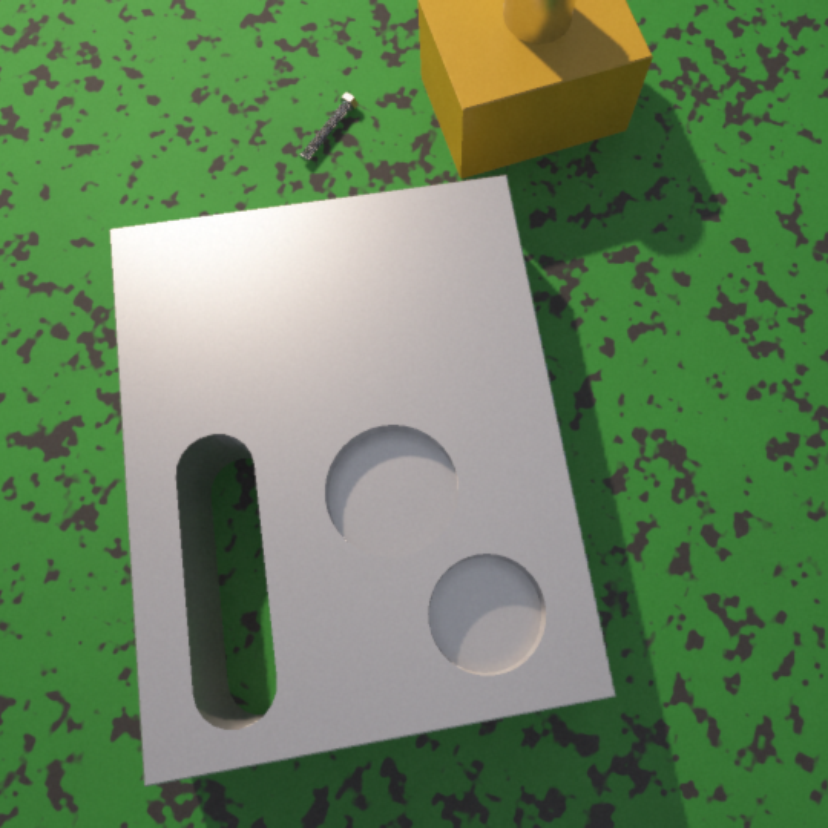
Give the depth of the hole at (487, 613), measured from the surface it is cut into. Around 1.2 cm
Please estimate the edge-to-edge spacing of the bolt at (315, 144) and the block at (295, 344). Around 3.7 cm
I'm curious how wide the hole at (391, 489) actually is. Around 4.0 cm
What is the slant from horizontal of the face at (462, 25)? Around 0°
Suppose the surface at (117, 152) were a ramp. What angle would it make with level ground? Around 0°
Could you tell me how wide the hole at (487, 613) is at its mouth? Around 3.4 cm
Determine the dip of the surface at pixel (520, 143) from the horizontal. Around 90°
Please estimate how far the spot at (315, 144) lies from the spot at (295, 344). Around 9.8 cm
